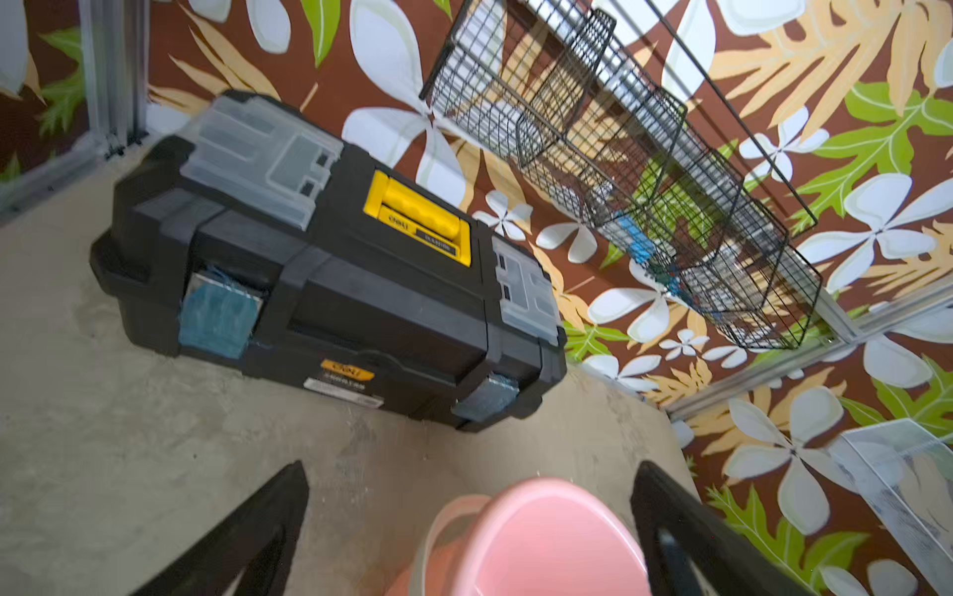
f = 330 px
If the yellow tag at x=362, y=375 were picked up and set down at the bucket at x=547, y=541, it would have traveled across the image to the right.
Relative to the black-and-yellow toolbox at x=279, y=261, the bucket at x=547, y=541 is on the right in the image.
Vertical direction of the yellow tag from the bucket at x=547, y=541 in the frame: up
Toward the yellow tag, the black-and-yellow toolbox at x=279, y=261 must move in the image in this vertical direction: down.
